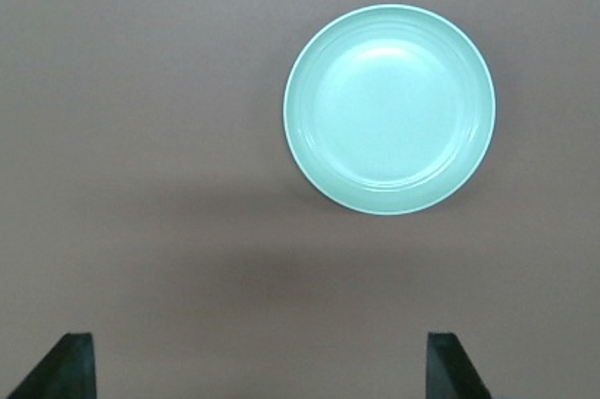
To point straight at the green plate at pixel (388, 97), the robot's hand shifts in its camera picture up.
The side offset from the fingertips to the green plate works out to 3.8 in right.
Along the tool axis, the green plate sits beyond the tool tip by 15.0 in.
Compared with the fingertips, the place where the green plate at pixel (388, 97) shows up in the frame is higher.
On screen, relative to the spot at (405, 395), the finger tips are higher.
